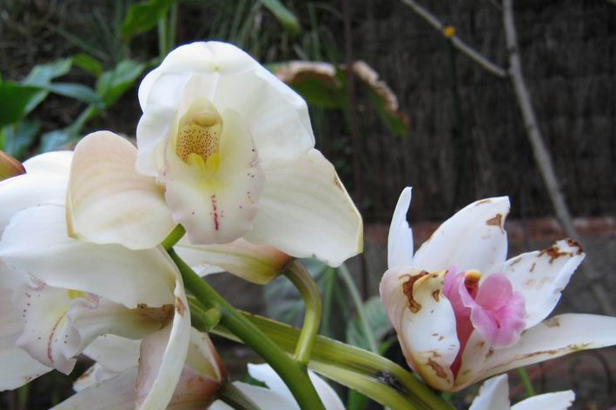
Input: Width of the white orchid flower located at column 215, row 164 please.
Output: 7.8 cm.
Input: the depth at the orchid bloom located at column 46, row 295?
Output: 33.3 cm.
Input: narrower than 3.8 cm, the brown spotted petal located at column 422, row 322? (yes/no)
Output: Yes.
Input: How far off is the orchid petal located at column 558, row 341 from whoever took this picture?
Output: 35.3 cm.
